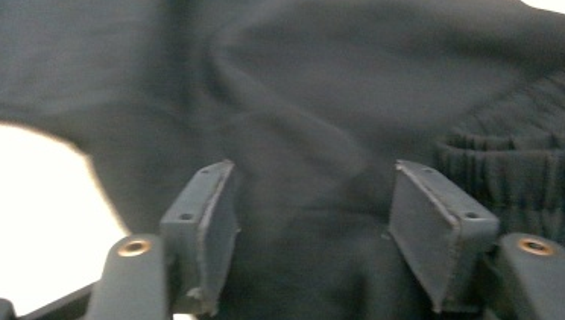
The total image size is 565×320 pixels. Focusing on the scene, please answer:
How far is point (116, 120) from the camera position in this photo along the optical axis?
0.156 m

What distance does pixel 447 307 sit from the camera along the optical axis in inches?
2.96

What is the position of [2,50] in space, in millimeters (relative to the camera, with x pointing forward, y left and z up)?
(178, 152, 59)

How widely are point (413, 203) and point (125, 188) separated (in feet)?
0.364

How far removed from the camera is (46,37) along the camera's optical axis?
0.185 metres

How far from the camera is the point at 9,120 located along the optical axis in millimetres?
159

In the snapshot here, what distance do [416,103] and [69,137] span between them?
0.558 feet

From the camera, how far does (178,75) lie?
0.588 feet

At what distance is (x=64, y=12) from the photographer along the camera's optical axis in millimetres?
195

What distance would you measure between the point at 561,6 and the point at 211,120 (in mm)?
263

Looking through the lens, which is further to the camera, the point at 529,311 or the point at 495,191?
the point at 495,191

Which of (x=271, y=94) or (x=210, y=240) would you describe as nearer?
(x=210, y=240)

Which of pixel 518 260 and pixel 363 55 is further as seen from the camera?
pixel 363 55

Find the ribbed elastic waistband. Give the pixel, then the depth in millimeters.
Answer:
(523,158), 129 millimeters

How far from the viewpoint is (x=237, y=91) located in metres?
0.175

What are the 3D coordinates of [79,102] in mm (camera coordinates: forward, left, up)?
(164, 101, 29)

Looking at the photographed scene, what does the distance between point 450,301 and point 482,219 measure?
0.82 inches

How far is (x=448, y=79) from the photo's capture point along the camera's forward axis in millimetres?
172
